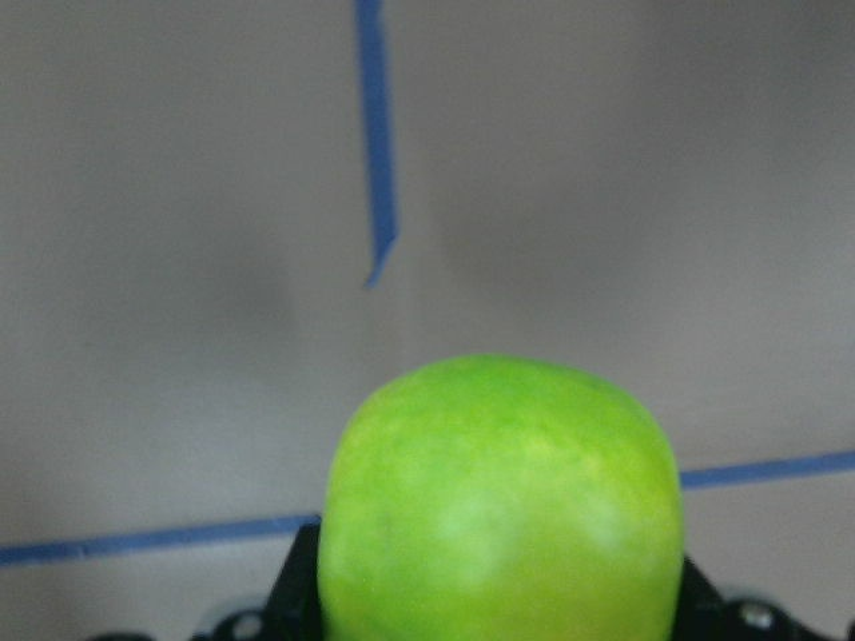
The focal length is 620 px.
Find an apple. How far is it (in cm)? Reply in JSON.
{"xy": [502, 506], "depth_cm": 11.1}
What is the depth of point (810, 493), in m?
0.272
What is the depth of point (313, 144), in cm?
21.5
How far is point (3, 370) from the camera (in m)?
0.233
